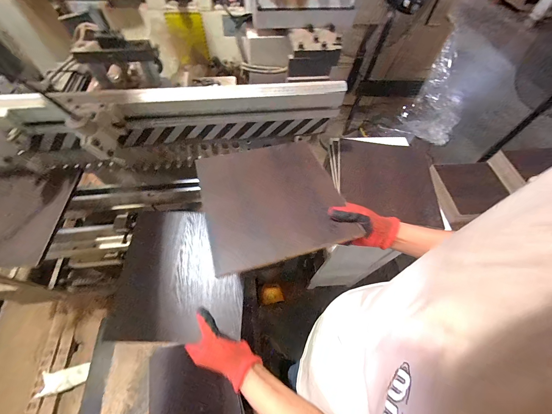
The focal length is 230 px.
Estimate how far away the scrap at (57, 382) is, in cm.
106.5
